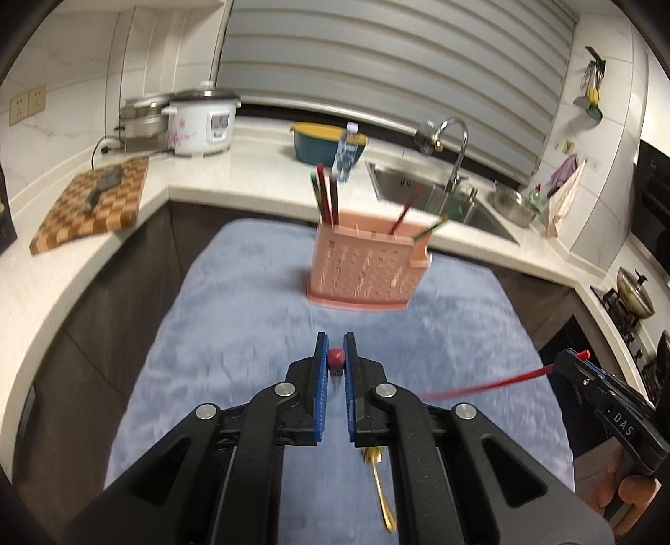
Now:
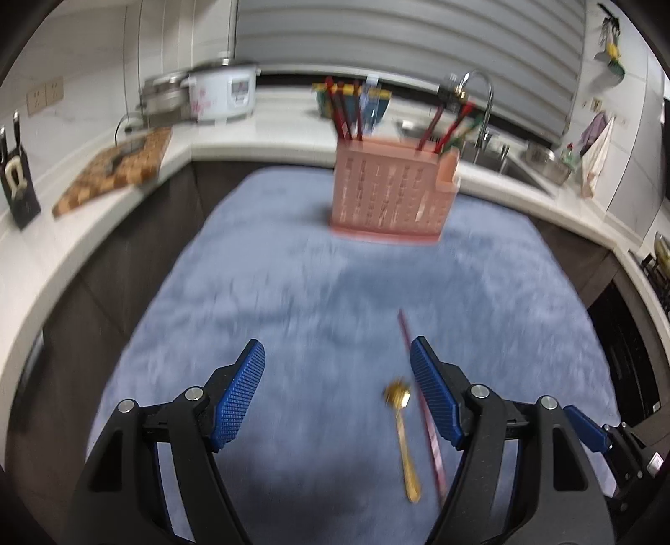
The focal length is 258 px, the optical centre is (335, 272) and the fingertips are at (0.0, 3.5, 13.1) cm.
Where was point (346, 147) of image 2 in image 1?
[328, 229]
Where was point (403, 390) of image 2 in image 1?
[378, 450]
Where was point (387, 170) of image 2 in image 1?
[365, 252]
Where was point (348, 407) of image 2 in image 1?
[334, 464]
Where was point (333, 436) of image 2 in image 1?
[325, 486]
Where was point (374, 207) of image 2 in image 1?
[351, 282]
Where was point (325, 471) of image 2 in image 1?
[321, 513]
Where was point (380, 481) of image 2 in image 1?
[364, 518]
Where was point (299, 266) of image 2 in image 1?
[282, 338]
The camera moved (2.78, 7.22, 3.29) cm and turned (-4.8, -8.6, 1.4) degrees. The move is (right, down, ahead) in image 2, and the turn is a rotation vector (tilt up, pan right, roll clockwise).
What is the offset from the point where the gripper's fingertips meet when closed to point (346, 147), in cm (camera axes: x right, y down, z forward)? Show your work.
Same point in image 1: (328, 229)
Lens distortion: too large to triangulate
Estimated depth ≈ 29.9 cm
Right of the camera ≈ 1.4 cm
Down from the camera ≈ -15.7 cm
From the fingertips = (right, down, depth) - fingertips = (1.4, -15.7, 29.9) - (0.0, 3.5, 13.1) = (1.4, -19.2, 16.8) cm
Would the fingertips close on that exact spot? no
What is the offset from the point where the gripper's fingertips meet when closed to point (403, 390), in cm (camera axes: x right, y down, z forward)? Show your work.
Same point in image 1: (378, 450)
Lens distortion: too large to triangulate
Estimated depth ≈ 21.6 cm
Right of the camera ≈ 6.3 cm
Down from the camera ≈ 11.0 cm
From the fingertips = (right, down, depth) - fingertips = (6.3, 11.0, 21.6) - (0.0, 3.5, 13.1) = (6.3, 7.5, 8.5) cm
Would the fingertips close on that exact spot? no
